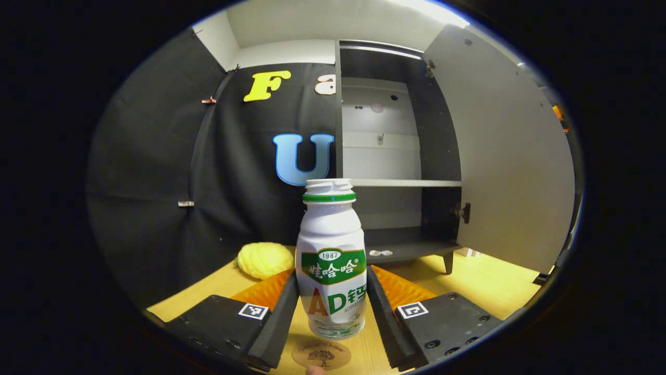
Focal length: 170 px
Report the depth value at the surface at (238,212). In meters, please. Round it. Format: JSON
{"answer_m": 0.78}
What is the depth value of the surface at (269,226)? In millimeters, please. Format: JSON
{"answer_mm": 789}
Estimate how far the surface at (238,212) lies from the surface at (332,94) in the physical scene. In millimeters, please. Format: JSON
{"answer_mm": 951}
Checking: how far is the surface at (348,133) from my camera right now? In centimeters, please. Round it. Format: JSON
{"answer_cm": 65}
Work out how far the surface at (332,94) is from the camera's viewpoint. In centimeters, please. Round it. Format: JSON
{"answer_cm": 86}
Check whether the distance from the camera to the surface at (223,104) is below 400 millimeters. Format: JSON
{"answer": false}
